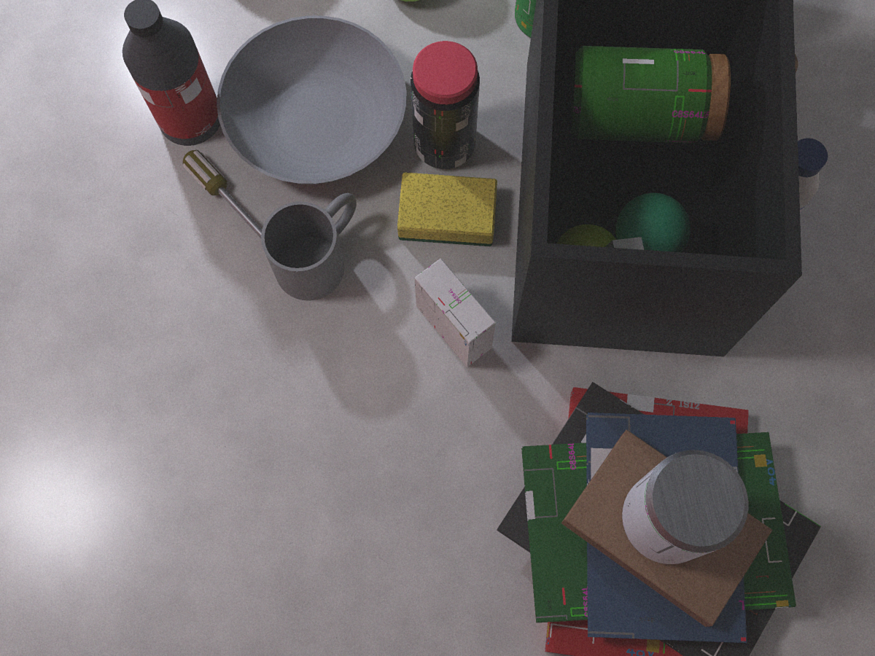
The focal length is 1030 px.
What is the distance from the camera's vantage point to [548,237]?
1003 millimetres

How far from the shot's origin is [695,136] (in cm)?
86.4

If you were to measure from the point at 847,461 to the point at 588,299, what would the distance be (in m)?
0.30

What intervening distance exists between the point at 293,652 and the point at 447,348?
305 mm

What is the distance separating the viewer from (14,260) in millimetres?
1001

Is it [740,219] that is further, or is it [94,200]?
[94,200]

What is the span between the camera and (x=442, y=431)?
94.9cm

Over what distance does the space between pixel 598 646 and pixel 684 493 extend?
20.4 centimetres

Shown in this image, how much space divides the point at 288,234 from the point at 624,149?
1.131 ft

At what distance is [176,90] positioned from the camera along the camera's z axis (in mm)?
941

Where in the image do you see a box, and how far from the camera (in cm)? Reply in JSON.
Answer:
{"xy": [454, 312], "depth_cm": 89.9}

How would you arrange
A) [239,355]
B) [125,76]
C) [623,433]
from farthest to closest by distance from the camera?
[125,76], [239,355], [623,433]

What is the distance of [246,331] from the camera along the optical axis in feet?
3.21

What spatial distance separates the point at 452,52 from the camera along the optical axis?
0.91m

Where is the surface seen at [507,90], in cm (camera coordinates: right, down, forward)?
(7.2, -24.4, 105.6)

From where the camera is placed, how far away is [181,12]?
3.559 feet

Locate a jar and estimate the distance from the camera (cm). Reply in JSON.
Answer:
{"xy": [649, 94], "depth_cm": 84.3}

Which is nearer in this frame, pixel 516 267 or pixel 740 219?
pixel 740 219

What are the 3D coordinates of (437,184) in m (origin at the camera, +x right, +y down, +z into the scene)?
(0.000, -0.138, 0.991)
